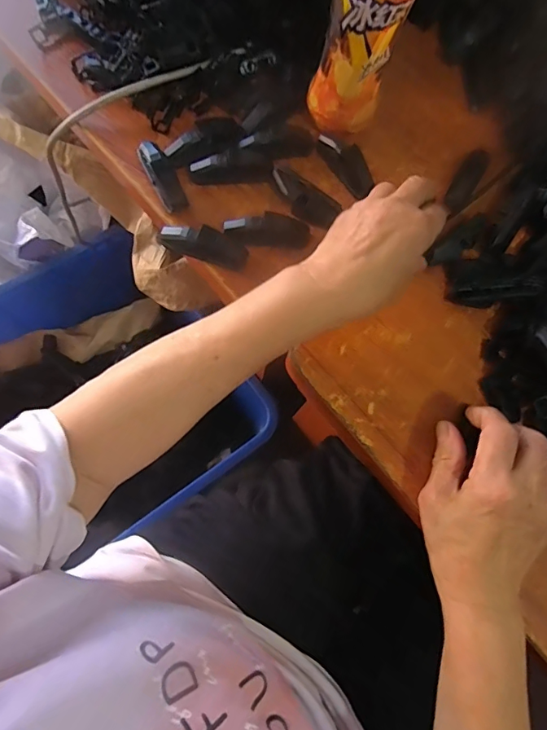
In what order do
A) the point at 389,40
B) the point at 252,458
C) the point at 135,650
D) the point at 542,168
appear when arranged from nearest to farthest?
the point at 135,650 → the point at 389,40 → the point at 542,168 → the point at 252,458

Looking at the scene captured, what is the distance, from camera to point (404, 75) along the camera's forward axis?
48.2 cm

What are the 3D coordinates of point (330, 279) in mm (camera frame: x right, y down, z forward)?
(39, -58, 317)

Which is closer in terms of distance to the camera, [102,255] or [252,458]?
[252,458]

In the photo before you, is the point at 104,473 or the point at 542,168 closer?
the point at 104,473

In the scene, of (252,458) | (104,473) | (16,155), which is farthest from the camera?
(16,155)

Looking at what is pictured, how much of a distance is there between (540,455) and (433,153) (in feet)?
1.001

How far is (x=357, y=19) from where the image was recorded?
342 mm

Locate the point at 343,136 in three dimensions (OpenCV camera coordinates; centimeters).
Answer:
(6.7, -21.9, 44.2)

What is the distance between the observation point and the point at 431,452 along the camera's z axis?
365 mm

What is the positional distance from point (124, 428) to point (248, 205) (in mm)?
231

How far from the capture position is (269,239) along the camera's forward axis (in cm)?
40.3

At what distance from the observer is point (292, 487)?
17.23 inches

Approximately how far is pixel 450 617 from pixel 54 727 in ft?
0.795

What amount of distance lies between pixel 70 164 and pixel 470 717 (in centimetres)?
70.7

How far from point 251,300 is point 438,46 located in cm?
38.9

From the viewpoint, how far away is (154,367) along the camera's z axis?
310mm

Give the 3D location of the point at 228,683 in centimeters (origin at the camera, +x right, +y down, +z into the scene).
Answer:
(-2.6, 18.6, 26.9)

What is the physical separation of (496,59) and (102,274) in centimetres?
62.4

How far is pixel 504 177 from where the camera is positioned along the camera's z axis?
1.483 ft

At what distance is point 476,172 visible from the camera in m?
0.440

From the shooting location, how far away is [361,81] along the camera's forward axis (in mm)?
393
